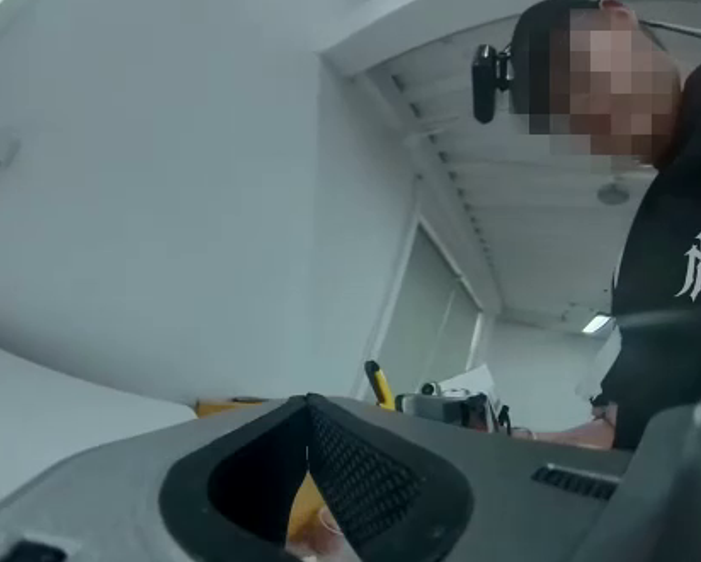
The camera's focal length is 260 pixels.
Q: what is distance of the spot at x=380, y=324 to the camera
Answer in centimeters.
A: It's 174 centimeters away.
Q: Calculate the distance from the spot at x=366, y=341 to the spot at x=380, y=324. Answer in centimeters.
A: approx 15 centimeters
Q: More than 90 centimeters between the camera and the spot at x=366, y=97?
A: yes
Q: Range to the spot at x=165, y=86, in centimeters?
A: 59 centimeters.
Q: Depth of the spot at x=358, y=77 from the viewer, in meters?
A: Around 1.21 meters.
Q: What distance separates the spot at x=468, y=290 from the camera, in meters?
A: Maybe 3.75 meters.
